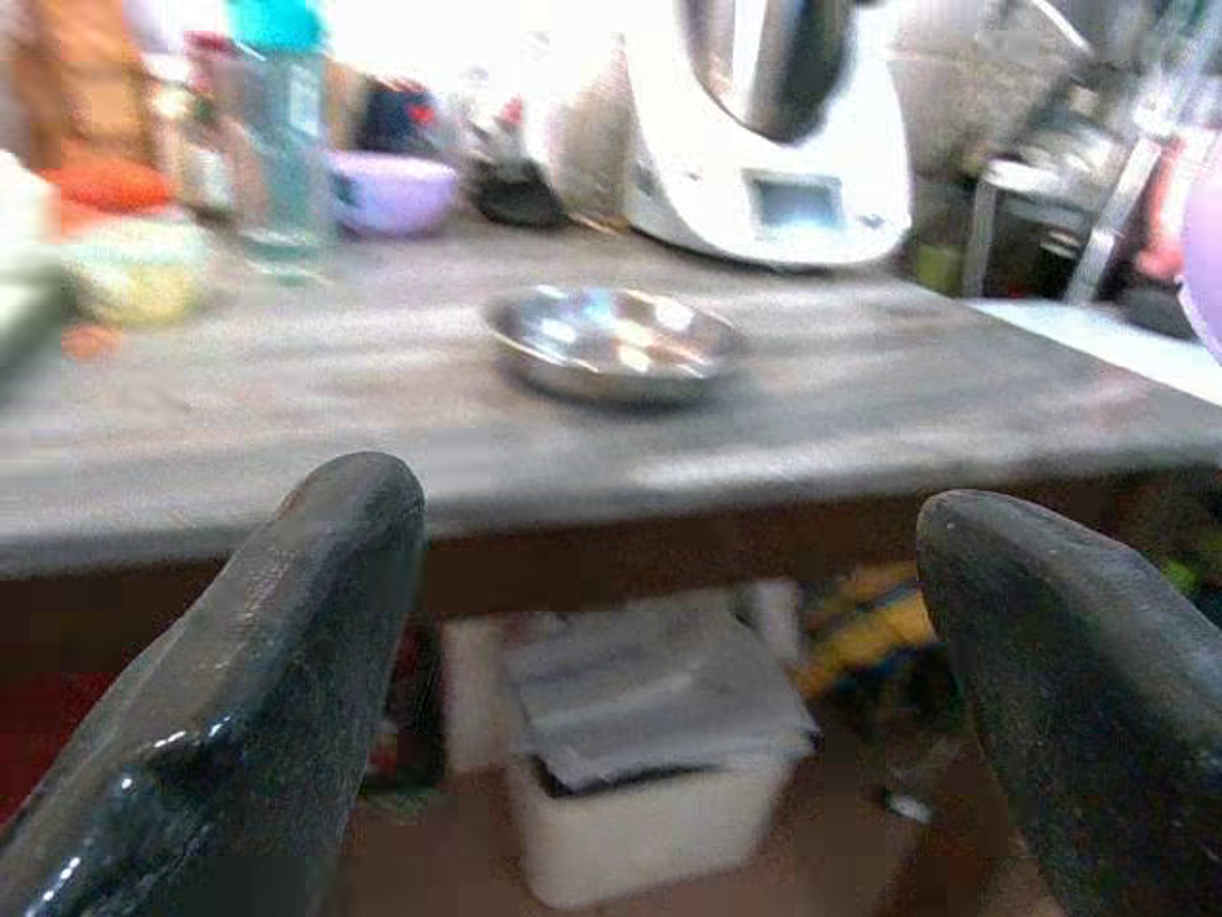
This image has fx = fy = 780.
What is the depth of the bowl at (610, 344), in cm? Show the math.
Physical size ≈ 14.5 cm
Edges: (493, 331), (739, 360)
Apparent size = √((739 - 493)² + (360 - 331)²) = 248 px
Depth = focal length · physical size / apparent size = 780 · 14.5 / 248 = 45.6 cm
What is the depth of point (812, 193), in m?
0.772
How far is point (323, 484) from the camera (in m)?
0.087
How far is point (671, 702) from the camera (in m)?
0.862
